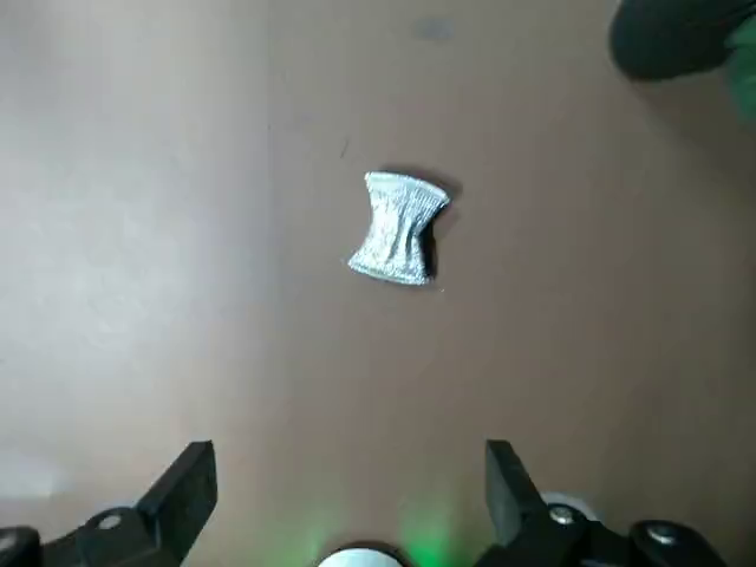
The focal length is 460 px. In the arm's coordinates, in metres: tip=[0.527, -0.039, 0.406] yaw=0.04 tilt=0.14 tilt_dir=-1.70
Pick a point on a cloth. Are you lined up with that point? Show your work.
Cloth: pixel (399, 228)
Spot straight below the gripper: (380, 248)
Error right in the image ~ 0.022 m
Error up in the image ~ 0.023 m
Image right, in the arm's axes = (cos(yaw), sin(yaw)) = (cos(0.04), sin(0.04)) = (0.999, 0.040)
Image up, in the arm's axes = (-sin(yaw), cos(yaw)) = (-0.040, 0.999)
Move = error right * image right + error up * image up = 0.022 * (0.999, 0.040) + 0.023 * (-0.040, 0.999) = (0.021, 0.024) m
New position = tip + move = (0.527, -0.039) + (0.021, 0.024) = (0.548, -0.015) m
Distance to move = sqrt(0.021**2 + 0.024**2) = 0.032 m
Lined up (within 0.02 m)? 0.032 >= 0.02, so no
